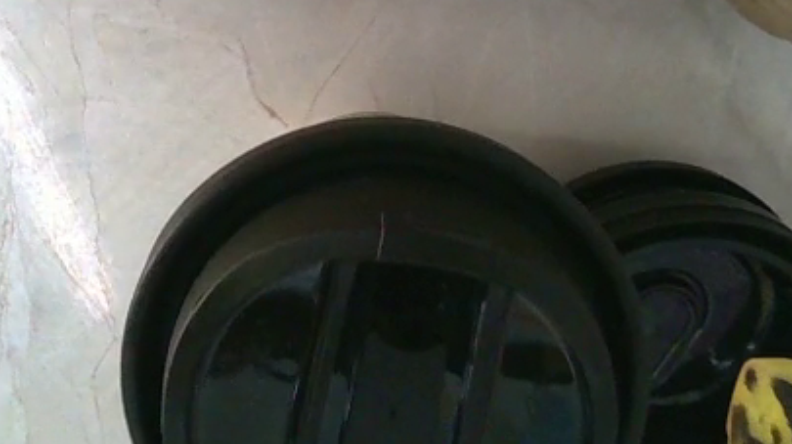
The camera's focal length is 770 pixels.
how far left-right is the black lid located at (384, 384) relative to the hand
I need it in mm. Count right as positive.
+5

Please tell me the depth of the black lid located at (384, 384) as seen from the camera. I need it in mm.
114

